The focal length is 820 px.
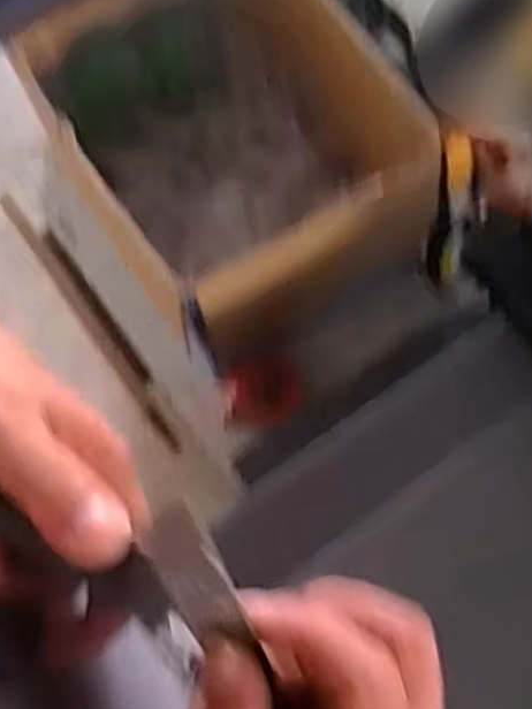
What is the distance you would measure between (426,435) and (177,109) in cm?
44.4

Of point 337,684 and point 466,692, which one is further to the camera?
point 466,692

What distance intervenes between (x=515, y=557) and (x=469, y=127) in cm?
47.5

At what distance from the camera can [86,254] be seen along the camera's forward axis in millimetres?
826

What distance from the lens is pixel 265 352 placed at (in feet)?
2.37

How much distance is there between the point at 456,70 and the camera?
848 millimetres

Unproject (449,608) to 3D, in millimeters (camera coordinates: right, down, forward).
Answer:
(112, 154, 491)

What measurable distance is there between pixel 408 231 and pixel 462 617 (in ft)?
1.05

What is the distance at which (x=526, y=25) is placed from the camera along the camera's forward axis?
2.749ft

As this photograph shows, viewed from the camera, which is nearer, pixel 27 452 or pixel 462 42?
pixel 27 452

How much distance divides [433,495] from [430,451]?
27mm

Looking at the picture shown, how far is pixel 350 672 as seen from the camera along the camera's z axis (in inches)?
8.87

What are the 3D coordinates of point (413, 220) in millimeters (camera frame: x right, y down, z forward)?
(120, -108, 666)

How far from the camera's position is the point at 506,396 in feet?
1.63

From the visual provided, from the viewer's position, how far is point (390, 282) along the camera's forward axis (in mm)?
718

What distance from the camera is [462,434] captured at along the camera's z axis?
19.41 inches

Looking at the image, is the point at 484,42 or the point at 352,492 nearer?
the point at 352,492

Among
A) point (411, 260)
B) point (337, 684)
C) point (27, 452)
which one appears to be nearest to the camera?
point (337, 684)

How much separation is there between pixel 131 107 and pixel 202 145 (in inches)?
2.96

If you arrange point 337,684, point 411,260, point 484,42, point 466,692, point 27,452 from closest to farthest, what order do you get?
1. point 337,684
2. point 27,452
3. point 466,692
4. point 411,260
5. point 484,42

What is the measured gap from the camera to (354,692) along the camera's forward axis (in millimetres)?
223

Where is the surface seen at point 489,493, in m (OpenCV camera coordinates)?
(0.137, 0.085, 0.494)

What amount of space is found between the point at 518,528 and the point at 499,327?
0.12m
